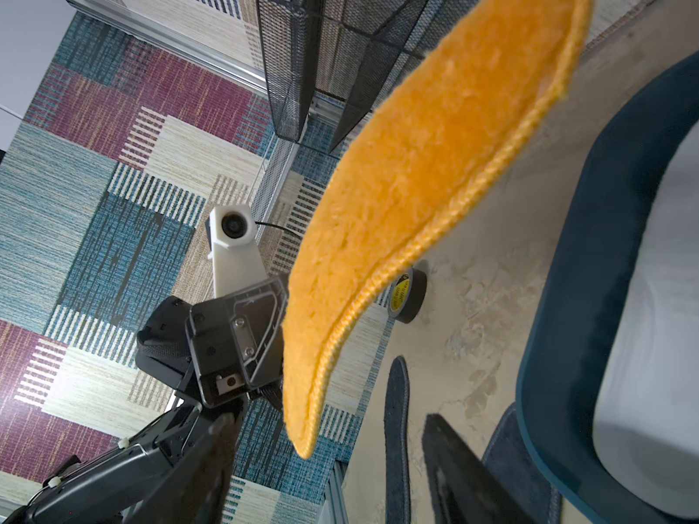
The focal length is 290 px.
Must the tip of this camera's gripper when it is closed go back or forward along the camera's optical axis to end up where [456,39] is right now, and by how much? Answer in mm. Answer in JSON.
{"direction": "forward", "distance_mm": 22}

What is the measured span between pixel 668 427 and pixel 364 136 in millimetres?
231

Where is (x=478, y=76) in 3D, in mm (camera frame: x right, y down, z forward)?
(44, -59, 103)

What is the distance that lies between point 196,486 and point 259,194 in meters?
0.670

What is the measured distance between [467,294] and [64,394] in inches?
33.29

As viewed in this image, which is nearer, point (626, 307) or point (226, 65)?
point (626, 307)

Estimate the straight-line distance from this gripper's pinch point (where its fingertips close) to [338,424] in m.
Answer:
0.704

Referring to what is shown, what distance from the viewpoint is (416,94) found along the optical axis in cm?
12.7

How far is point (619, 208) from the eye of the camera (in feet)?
0.742

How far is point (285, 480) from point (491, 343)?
2.002 ft

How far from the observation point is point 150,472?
0.301 meters

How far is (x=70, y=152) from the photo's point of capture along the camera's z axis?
62.6 cm

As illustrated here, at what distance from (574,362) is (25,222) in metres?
0.971

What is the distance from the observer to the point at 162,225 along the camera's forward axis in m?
0.658

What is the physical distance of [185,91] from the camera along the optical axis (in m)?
0.680

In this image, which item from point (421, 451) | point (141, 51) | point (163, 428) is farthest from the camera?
point (141, 51)

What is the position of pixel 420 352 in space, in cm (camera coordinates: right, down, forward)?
(11.8, 14.2, 50.9)

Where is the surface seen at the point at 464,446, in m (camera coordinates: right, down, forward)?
(0.029, 0.045, 0.079)

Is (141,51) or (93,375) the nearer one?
(93,375)

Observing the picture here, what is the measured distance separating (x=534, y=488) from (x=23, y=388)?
92.6 centimetres

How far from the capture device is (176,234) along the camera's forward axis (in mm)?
664

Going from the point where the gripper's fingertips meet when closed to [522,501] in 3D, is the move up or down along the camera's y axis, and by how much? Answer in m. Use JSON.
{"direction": "down", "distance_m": 0.133}

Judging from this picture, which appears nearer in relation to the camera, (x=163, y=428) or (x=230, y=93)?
(x=163, y=428)

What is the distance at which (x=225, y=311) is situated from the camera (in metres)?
0.212

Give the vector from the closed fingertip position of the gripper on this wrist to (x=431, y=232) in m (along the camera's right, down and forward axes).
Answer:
(0.033, -0.059, 0.006)

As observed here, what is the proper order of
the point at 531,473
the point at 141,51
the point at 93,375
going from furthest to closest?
the point at 141,51, the point at 93,375, the point at 531,473

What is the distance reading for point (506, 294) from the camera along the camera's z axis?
0.362 metres
